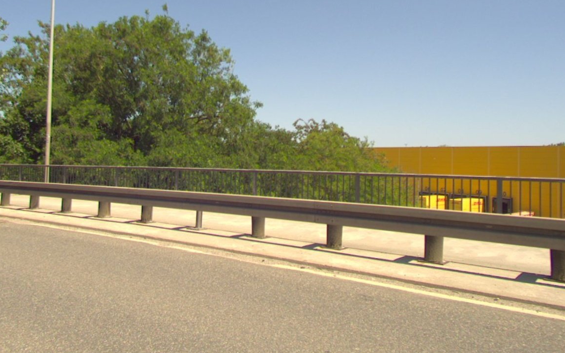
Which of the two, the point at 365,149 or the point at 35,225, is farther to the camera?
the point at 365,149

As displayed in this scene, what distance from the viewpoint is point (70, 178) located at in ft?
48.8

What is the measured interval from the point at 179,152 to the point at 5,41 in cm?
1158

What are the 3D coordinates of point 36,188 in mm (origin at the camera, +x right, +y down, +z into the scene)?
(-5566, 285, 10587)

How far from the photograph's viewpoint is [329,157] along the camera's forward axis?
98.1 ft

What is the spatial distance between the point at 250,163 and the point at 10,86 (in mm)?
13958

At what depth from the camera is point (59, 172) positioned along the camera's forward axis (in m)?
15.0

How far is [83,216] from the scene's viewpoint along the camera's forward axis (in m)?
10.7

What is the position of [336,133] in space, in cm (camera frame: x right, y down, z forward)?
(364, -289, 3440)

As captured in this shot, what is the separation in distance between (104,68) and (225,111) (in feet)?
18.5

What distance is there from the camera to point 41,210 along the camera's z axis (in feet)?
38.5

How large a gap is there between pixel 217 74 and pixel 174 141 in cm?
778

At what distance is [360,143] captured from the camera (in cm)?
3897

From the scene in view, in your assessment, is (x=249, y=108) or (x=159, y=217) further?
(x=249, y=108)

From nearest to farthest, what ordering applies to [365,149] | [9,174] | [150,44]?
1. [9,174]
2. [150,44]
3. [365,149]

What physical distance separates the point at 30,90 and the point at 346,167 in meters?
18.2

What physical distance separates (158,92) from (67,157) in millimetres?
4859

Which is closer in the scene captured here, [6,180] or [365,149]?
[6,180]

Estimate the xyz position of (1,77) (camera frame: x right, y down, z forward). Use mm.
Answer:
(-13226, -4485, 21494)

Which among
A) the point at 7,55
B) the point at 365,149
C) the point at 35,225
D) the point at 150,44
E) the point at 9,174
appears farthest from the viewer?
the point at 365,149

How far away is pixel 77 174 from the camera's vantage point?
15068mm

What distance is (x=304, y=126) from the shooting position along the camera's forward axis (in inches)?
1566

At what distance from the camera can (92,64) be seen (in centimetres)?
1795
